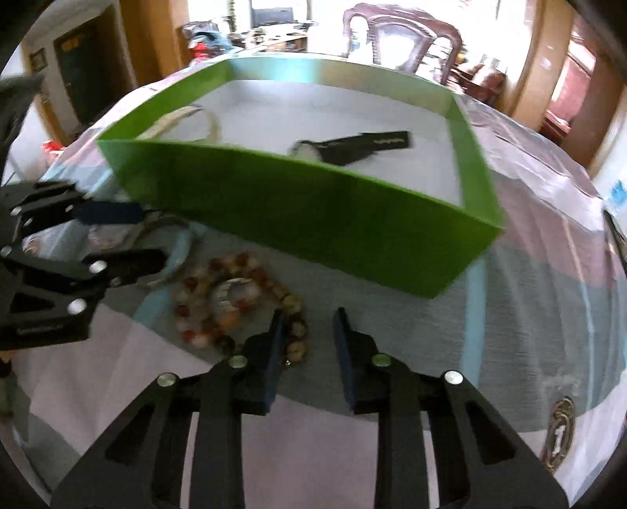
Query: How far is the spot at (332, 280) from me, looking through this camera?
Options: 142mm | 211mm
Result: 142mm
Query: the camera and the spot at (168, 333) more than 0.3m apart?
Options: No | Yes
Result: No
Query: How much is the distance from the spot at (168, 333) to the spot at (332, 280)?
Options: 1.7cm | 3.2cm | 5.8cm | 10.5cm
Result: 10.5cm
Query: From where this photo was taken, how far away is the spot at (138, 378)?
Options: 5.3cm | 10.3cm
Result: 10.3cm
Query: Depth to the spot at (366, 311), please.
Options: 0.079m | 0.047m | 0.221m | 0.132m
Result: 0.132m
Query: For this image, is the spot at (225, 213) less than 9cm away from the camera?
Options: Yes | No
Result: No
